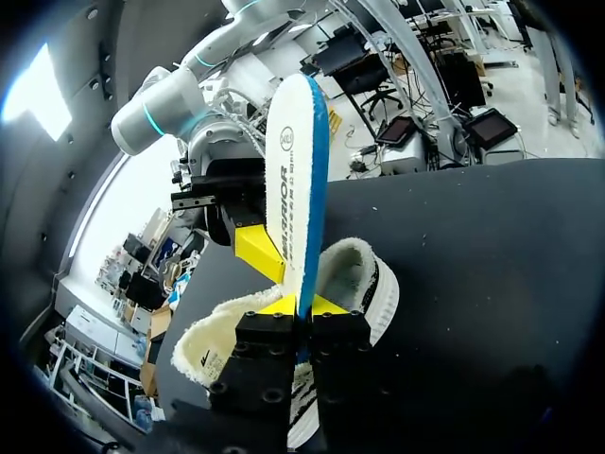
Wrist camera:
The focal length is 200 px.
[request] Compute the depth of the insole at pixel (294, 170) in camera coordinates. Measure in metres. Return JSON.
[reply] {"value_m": 0.089}
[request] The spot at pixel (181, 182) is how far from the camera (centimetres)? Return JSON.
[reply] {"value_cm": 174.3}
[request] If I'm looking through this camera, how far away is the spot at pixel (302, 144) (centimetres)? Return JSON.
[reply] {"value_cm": 8.1}
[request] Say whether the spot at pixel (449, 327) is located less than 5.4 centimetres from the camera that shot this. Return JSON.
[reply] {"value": false}
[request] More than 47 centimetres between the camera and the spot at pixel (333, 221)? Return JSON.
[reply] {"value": false}
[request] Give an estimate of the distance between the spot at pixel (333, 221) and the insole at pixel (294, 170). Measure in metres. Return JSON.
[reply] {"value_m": 0.181}
